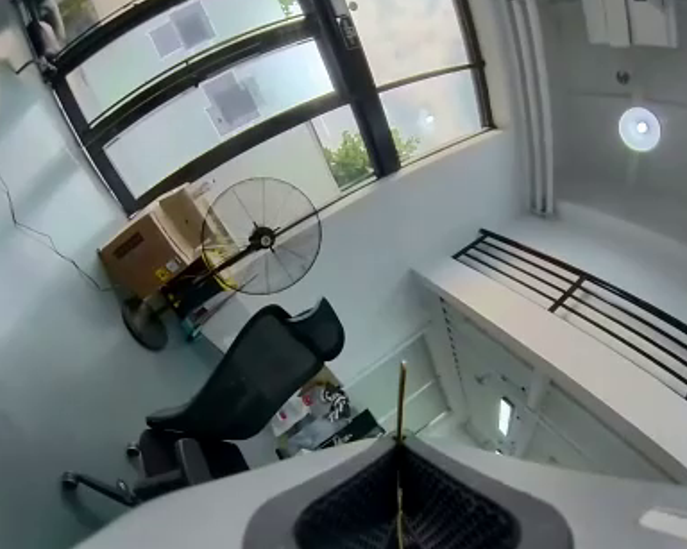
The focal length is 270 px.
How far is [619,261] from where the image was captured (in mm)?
2188

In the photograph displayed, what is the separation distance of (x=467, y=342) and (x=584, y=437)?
1978 millimetres

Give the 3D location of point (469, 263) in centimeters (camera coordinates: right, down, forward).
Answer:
(161.5, -16.5, 324.1)

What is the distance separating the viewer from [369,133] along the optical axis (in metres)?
2.790

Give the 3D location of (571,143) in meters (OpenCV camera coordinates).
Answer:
(3.410, -2.181, 3.129)

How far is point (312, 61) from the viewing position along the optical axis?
2.373m

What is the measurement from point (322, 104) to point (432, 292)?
8.692 feet

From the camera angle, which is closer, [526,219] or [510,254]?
[510,254]

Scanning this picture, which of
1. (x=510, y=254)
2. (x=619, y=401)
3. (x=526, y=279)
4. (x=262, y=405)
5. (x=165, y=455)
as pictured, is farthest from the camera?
(x=510, y=254)

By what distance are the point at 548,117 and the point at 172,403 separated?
4728 millimetres

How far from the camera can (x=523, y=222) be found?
137.74 inches

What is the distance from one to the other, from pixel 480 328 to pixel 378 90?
9.827 feet

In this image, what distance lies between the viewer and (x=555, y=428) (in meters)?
2.255

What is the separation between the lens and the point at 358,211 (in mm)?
2851

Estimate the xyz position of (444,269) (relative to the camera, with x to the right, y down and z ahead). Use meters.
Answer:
(1.228, -0.082, 3.151)

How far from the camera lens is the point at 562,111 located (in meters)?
2.935

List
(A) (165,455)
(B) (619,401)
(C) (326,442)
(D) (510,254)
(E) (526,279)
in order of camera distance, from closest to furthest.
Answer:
1. (A) (165,455)
2. (B) (619,401)
3. (E) (526,279)
4. (D) (510,254)
5. (C) (326,442)

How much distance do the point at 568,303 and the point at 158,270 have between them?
11.891ft

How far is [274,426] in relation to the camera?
2522mm

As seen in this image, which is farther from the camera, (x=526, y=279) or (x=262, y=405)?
(x=526, y=279)

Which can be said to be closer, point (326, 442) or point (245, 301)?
point (245, 301)

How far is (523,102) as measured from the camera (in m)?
2.820

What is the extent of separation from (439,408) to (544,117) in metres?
5.687
